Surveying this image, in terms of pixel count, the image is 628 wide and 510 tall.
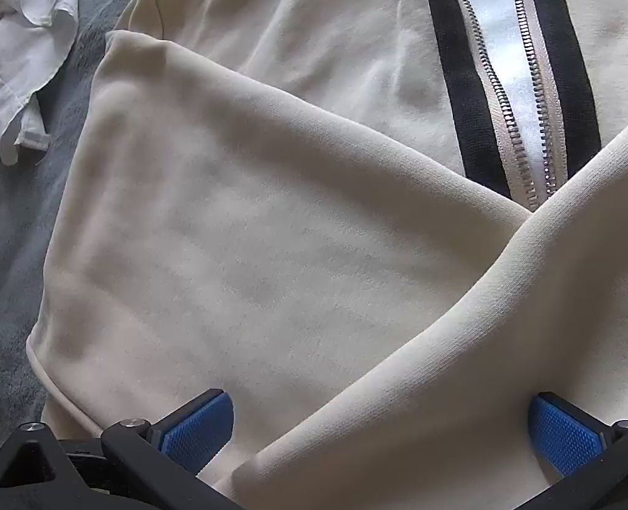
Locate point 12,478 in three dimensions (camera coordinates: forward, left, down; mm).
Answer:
(69, 62, 41)

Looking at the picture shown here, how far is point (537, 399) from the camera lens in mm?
118

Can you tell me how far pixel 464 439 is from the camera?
0.129m

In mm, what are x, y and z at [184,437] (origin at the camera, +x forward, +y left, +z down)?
(112, 35, 47)

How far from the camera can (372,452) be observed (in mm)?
133

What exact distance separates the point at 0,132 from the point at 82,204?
6.38 inches

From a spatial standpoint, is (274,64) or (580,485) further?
(274,64)

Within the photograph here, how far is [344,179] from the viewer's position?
0.176m

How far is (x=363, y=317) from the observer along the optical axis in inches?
6.52

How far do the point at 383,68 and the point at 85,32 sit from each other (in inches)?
10.34

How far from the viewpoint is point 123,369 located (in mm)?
198

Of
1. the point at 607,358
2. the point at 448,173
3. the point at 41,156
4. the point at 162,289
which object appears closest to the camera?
the point at 607,358

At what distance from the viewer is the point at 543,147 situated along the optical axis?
0.153m

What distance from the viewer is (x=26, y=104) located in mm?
298

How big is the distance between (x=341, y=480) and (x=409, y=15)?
0.190m

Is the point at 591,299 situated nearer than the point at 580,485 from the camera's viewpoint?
No

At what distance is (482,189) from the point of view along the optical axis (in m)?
0.150

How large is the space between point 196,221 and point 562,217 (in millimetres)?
152

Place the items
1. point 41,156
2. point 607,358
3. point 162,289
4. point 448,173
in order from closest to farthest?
point 607,358
point 448,173
point 162,289
point 41,156

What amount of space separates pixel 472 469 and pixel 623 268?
0.080m

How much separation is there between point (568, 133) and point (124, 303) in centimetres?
20.5

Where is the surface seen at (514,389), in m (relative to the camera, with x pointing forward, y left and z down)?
(0.125, -0.059, 0.040)

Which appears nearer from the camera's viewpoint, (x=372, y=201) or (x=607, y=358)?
(x=607, y=358)
